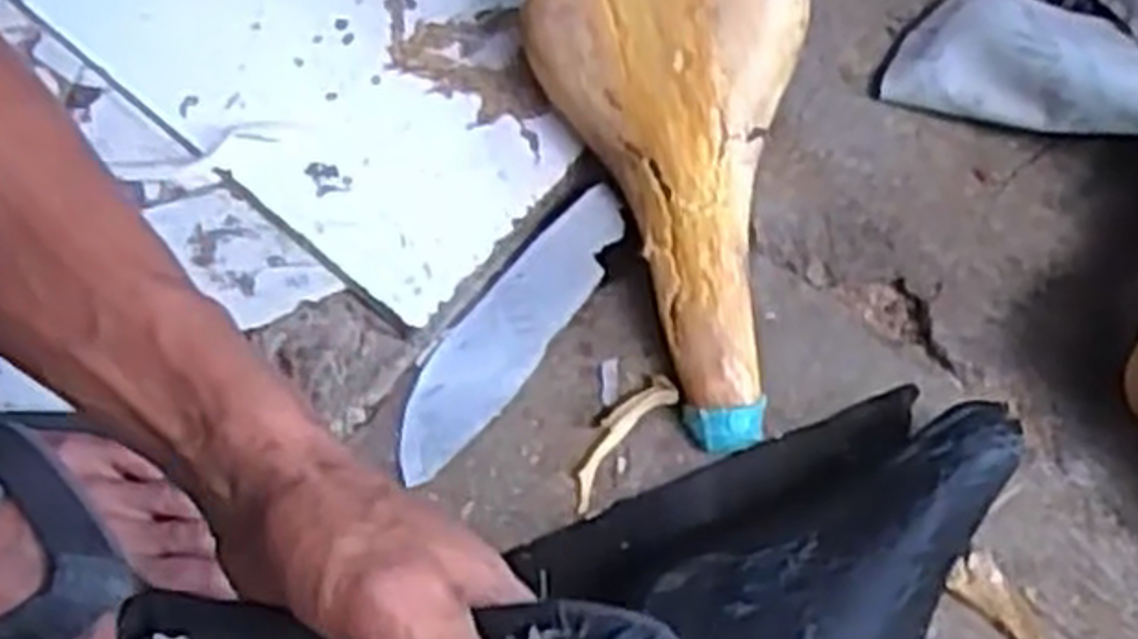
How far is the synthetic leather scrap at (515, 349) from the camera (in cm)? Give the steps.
Edge pixels: (618, 199), (397, 463)
Actual span ≈ 17.0 cm
Span in the image = √((618 - 397)² + (463 - 199)²) = 344 px
Focal length ≈ 1350 px
Distance = focal length · actual span / span in the image = 1350 · 17.0 / 344 = 66.7 cm
